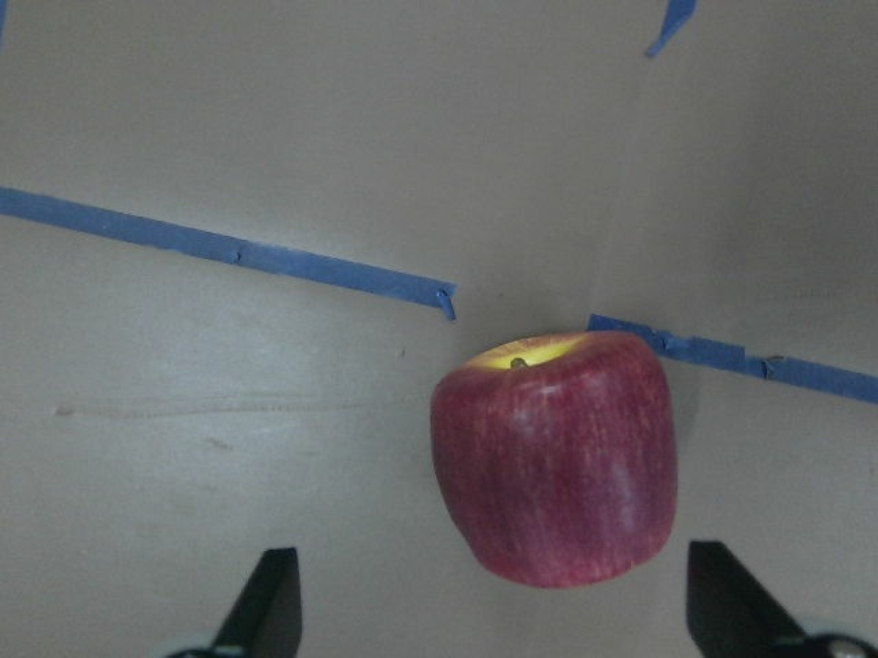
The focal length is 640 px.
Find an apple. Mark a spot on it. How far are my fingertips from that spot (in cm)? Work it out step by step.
Where the fingertips would meet: pixel (488, 558), depth ≈ 16.0 cm
Apple: pixel (553, 425), depth ≈ 16.7 cm
Forward = object depth - fingertip depth = 16.7 - 16.0 = 0.7 cm
Right of the fingertips ≈ 1.8 cm
Down from the fingertips ≈ -3.2 cm
Total distance = sqrt(forward^2 + right^2 + down^2) = sqrt(0.7^2 + 1.8^2 + (-3.2)^2) = 3.7 cm
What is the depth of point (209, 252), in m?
0.23
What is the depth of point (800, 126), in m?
0.23
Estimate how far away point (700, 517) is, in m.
0.24
